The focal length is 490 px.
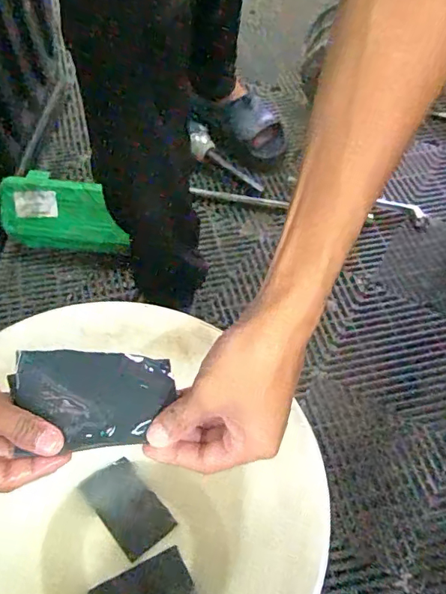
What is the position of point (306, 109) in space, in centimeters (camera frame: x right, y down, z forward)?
(15.7, -35.7, 101.0)

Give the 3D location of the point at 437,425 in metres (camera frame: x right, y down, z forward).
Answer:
(0.284, 0.173, 0.674)

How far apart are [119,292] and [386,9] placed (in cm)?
59.1

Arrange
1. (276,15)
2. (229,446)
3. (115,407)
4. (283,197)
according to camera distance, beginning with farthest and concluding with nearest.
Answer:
1. (276,15)
2. (283,197)
3. (115,407)
4. (229,446)

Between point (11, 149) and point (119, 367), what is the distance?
2.200 ft

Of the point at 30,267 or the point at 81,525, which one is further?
the point at 30,267

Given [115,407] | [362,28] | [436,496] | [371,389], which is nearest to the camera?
[362,28]

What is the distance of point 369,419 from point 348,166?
468mm

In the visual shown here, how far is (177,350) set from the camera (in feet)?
1.47

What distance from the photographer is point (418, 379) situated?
2.300 ft

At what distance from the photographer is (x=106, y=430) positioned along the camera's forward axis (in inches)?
13.46

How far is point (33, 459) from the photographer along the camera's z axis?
0.32 m

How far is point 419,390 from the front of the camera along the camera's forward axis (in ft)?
2.28

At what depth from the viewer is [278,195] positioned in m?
0.92

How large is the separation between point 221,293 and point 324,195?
499 millimetres

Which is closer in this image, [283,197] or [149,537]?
[149,537]

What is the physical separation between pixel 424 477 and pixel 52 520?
1.520 feet

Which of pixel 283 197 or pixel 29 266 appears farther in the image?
pixel 283 197

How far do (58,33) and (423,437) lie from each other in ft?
3.09

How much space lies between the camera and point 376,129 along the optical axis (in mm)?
282

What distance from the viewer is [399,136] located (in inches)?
11.22

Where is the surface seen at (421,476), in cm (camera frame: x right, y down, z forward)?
(25.2, 23.1, 63.7)

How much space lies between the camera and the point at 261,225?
0.87 metres
